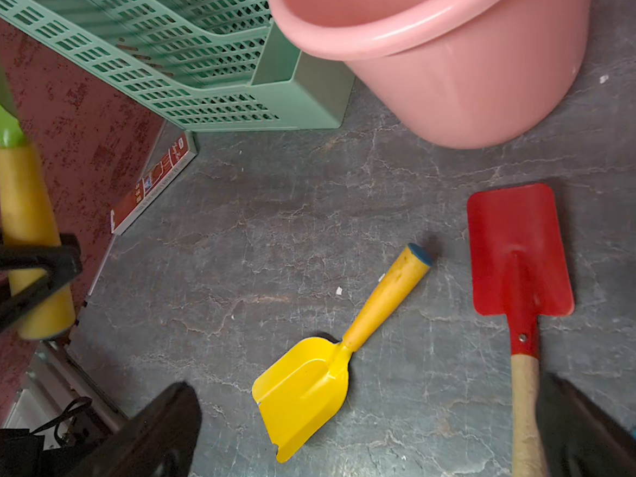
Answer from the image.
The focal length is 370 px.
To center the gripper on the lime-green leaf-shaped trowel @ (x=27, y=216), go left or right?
Left!
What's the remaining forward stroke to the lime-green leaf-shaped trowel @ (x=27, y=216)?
Looks like 10.2 cm.
